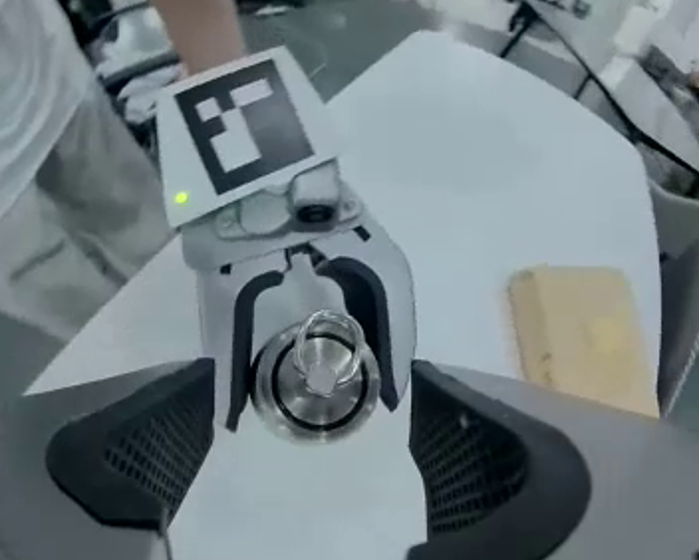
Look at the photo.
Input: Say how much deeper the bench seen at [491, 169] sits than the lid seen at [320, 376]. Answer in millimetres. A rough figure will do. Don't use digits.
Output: two hundred sixty-five millimetres
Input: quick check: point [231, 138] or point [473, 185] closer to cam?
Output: point [231, 138]
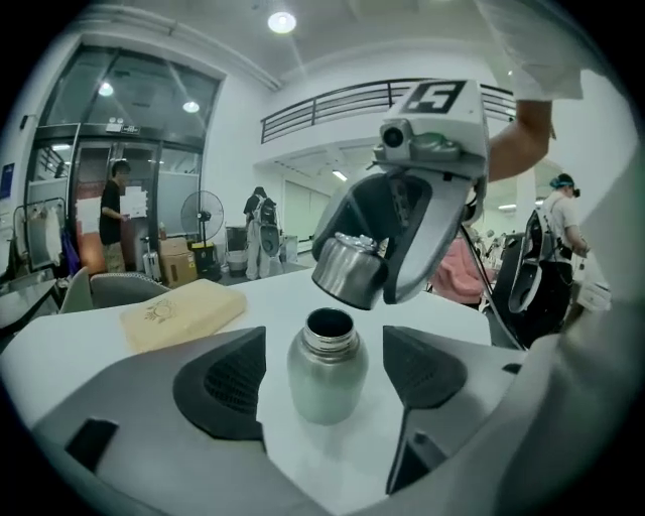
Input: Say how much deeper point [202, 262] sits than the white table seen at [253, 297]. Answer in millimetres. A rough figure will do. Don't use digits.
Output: one thousand eight hundred ninety-eight millimetres
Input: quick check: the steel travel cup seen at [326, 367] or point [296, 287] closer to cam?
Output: the steel travel cup seen at [326, 367]
